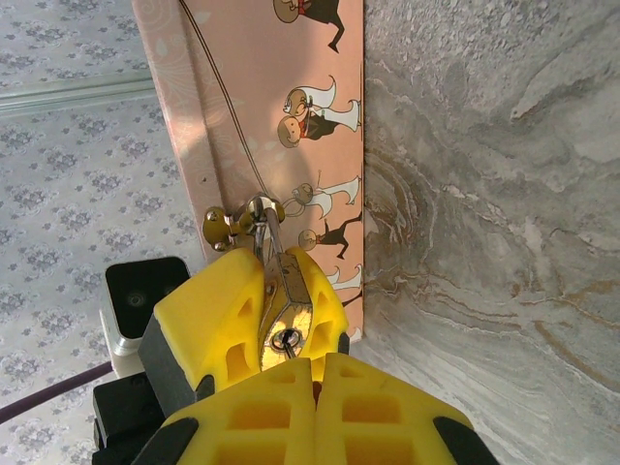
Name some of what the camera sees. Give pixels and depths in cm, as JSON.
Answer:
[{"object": "hasp", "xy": [221, 229], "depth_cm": 15.1}, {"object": "padlock", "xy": [283, 318], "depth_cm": 11.3}, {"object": "keyhole", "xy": [283, 338], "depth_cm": 11.7}]

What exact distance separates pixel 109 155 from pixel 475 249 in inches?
29.87

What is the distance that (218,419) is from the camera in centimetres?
6.4

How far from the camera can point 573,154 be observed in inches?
3.45

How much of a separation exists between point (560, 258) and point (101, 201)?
765 mm

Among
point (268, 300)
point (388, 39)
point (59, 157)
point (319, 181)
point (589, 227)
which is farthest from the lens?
point (59, 157)

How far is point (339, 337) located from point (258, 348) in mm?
36

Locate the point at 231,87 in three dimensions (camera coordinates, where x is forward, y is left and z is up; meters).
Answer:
(0.140, 0.030, 0.054)

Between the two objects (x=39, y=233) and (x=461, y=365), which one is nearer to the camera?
(x=461, y=365)

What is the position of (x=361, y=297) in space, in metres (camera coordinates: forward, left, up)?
(0.231, -0.031, -0.040)

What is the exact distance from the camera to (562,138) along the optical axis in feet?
0.293

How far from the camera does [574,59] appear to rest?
8.2 cm

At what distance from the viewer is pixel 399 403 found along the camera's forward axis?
6.8 cm

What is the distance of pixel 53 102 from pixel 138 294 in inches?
27.98

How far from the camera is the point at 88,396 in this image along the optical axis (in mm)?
647

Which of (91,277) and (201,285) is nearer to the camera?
(201,285)

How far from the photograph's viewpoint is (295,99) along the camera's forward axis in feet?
0.505

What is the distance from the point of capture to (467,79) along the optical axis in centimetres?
11.2
